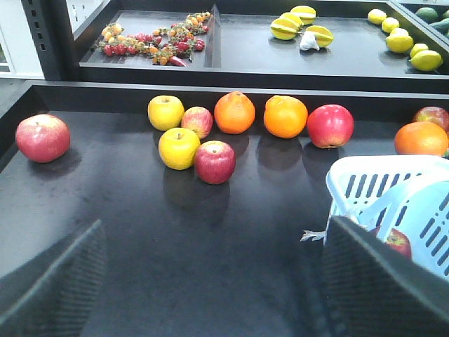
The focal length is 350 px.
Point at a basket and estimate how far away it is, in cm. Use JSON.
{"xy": [400, 192], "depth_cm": 33.0}
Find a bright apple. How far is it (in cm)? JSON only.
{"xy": [43, 135], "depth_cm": 63.1}
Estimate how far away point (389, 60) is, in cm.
112.6
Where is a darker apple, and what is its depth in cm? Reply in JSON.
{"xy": [330, 122], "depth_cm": 69.3}
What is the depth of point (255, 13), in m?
1.44
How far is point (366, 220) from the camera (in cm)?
37.7
